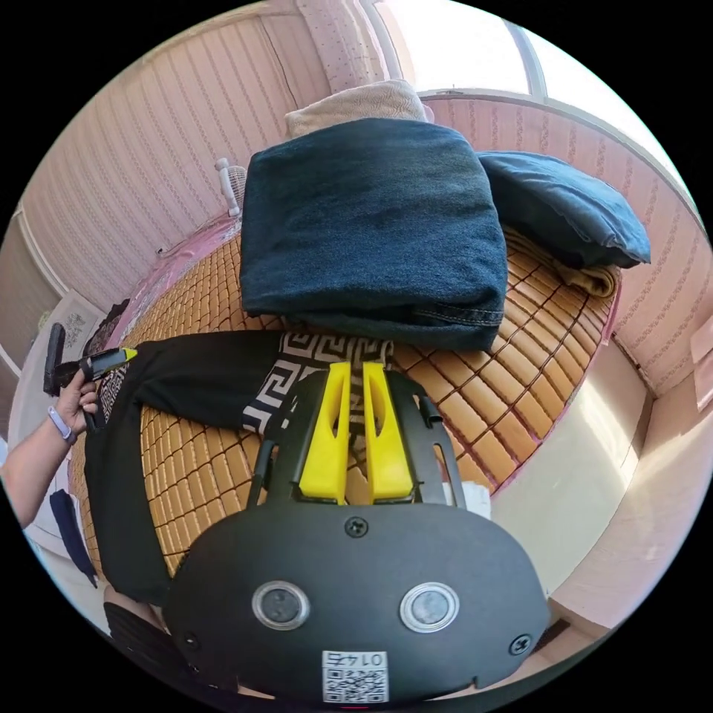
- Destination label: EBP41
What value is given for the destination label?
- The destination label is EBP41.
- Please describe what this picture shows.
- The picture shows a fisheye view of a black gripper with yellow fingers above a bed covered with a tan tiled mat, on which folded denim and a black garment with a geometric pattern are lying, while a person's hand holds another device at the left.
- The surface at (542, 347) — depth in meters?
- 0.139 m.
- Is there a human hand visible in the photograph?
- Yes, there is.
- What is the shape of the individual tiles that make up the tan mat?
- The individual tiles of the mat are rectangular.
